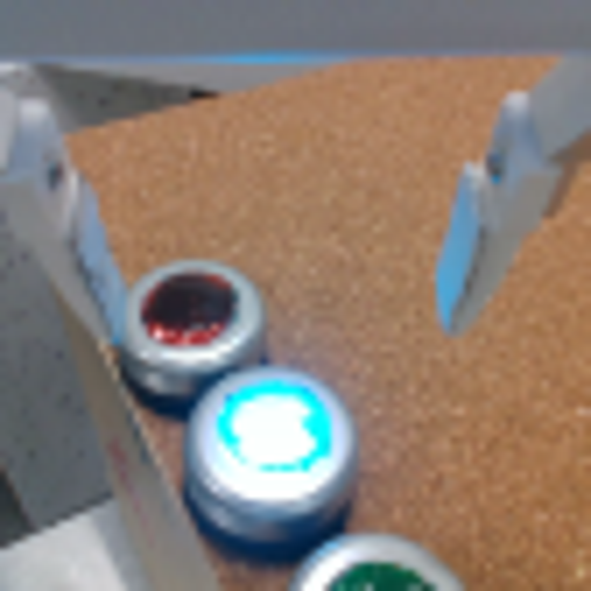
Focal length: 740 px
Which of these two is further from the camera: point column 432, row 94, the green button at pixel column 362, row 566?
I'd go with point column 432, row 94.
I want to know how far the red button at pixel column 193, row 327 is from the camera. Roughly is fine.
The depth is 32 cm.
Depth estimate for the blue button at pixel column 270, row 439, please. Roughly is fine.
Close to 28 cm.
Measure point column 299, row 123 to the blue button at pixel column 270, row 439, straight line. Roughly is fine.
Roughly 28 cm in a straight line.
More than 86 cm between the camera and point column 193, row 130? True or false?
false
